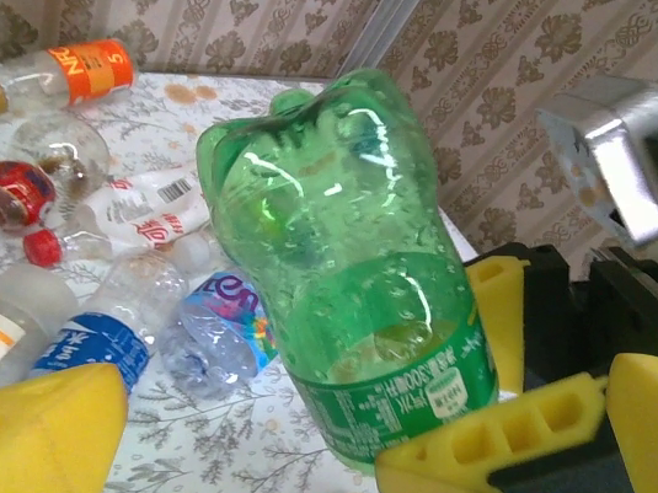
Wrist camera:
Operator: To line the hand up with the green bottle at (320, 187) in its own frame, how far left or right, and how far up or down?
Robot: The alignment correction needed for the green bottle at (320, 187) in gripper coordinates is 1.0 centimetres to the left and 2.5 centimetres up.
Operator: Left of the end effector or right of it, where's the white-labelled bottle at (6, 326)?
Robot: Left, as far as I can tell.
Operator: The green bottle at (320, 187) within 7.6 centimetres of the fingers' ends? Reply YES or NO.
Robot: YES
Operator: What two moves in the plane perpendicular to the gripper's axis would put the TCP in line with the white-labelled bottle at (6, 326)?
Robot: It's 22.1 centimetres to the left and 12.7 centimetres down.
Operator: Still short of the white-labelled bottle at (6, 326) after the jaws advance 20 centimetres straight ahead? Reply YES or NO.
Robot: NO
